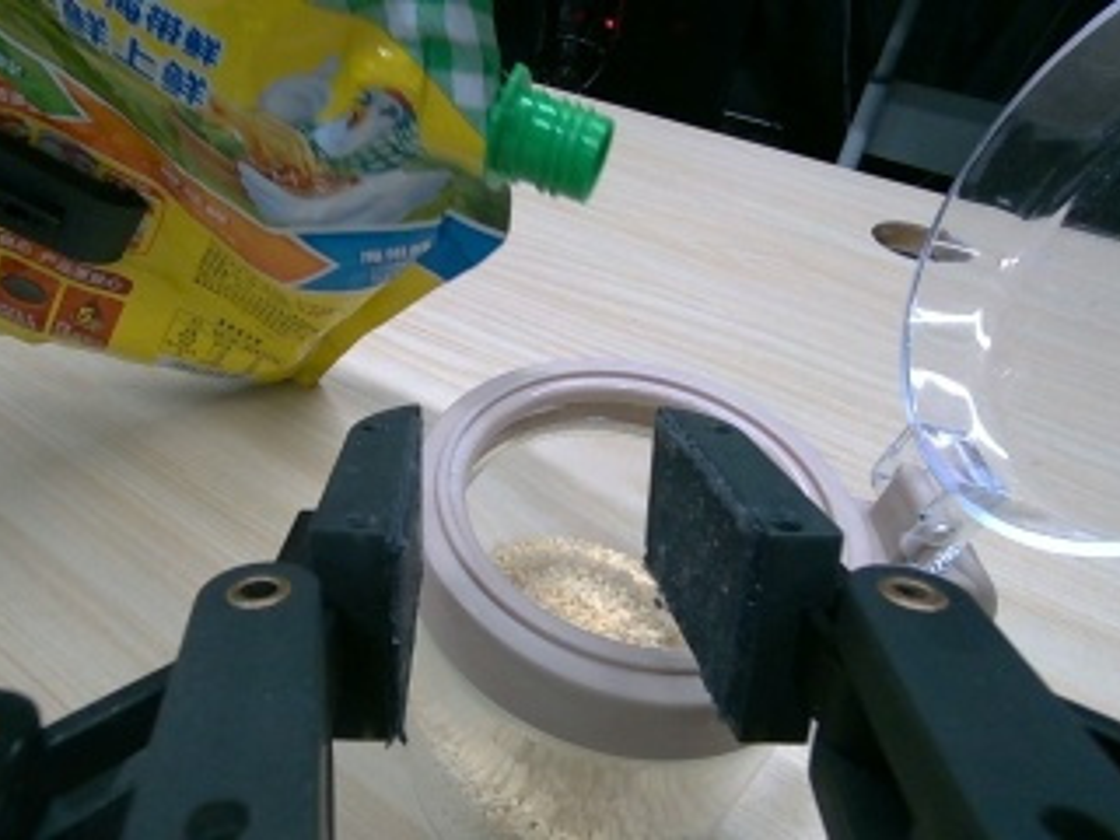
The green cap is approximately 0.02 m in width.
Relative to the camera, the pouch sits at a depth of 0.20 m.
The physical length of the green cap comes to roughly 0.03 m.
In camera coordinates, the green cap has a depth of 0.17 m.
